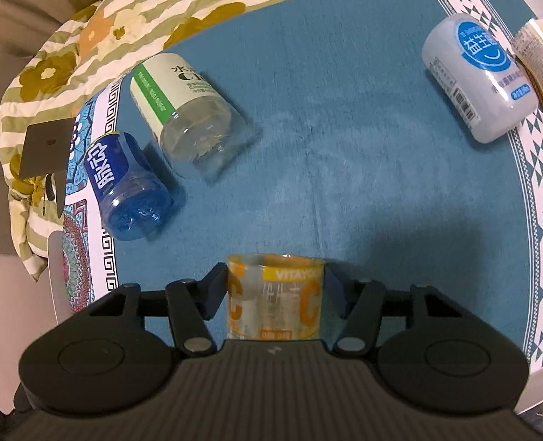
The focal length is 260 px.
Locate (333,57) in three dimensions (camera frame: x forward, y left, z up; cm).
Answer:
(18.1, -5.2, 13.4)

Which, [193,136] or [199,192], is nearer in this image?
[193,136]

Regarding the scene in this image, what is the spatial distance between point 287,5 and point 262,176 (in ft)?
0.611

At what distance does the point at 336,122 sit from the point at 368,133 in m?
0.025

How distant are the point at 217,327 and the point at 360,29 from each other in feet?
0.941

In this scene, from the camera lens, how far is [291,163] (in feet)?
0.625

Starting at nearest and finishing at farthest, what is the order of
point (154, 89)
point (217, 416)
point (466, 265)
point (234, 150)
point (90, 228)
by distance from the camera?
point (217, 416) → point (466, 265) → point (154, 89) → point (234, 150) → point (90, 228)

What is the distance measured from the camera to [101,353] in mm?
47

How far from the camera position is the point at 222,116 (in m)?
0.182

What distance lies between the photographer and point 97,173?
18.5cm

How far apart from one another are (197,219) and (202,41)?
19.8cm

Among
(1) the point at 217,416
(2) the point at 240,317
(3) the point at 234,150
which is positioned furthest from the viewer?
(3) the point at 234,150

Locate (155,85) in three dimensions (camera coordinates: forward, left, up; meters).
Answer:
(0.165, 0.089, 0.101)

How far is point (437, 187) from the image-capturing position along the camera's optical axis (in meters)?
0.153

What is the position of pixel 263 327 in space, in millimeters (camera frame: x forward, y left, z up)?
(118, 4, -51)

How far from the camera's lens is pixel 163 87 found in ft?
0.532

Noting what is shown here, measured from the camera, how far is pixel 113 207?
0.579 ft

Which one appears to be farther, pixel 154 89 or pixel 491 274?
pixel 154 89

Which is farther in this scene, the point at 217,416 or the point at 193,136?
the point at 193,136

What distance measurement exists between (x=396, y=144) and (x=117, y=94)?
1.107 ft

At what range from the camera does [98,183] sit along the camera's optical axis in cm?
18.3

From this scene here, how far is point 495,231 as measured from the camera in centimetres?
13.5

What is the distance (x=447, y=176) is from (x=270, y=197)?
0.433ft
